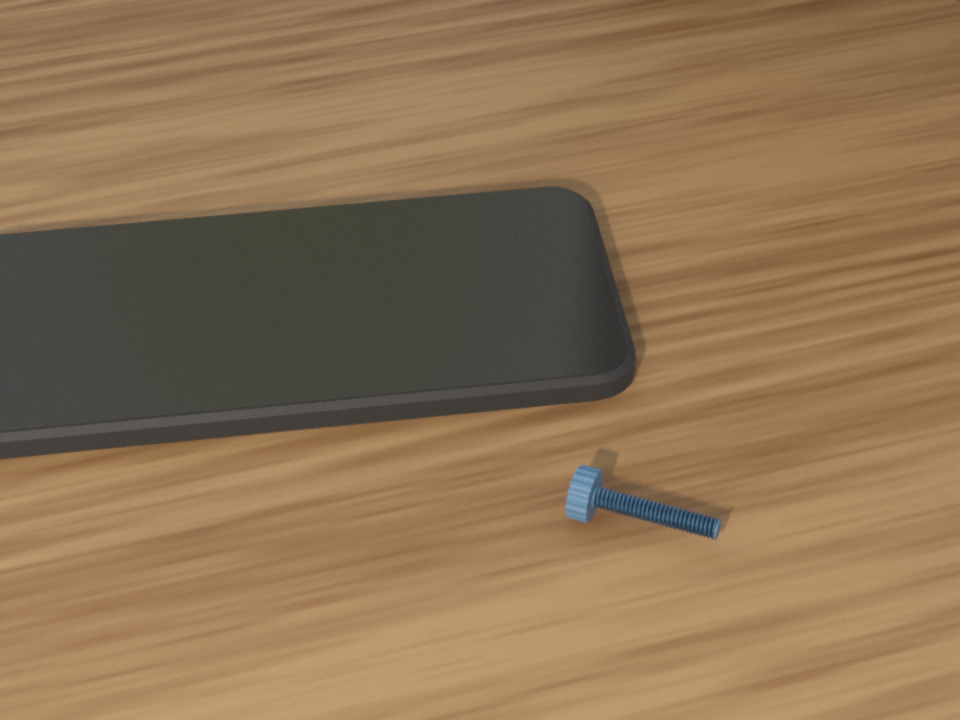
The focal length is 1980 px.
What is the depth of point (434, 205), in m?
0.51
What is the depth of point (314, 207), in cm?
50.7
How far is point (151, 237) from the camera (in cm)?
49.8
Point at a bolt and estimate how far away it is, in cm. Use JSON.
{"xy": [597, 496], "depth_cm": 42.8}
